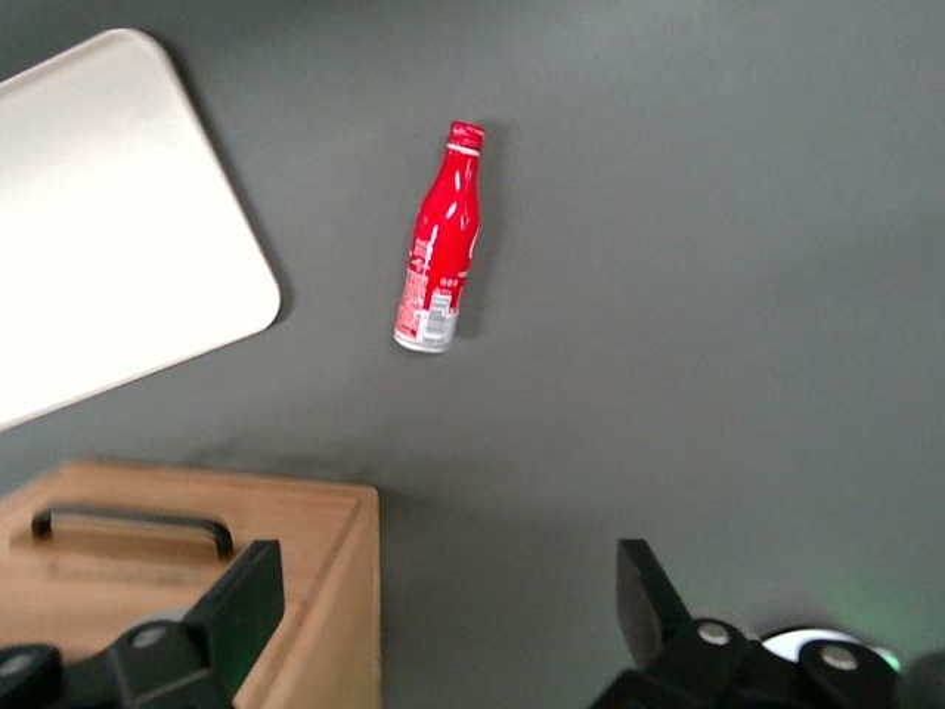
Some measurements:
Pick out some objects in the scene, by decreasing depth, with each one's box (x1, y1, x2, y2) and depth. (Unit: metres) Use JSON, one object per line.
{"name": "white tray", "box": [0, 30, 281, 430], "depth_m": 0.518}
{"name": "red bottle", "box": [394, 121, 484, 353], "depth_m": 0.453}
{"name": "wooden box", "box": [0, 461, 381, 709], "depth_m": 0.427}

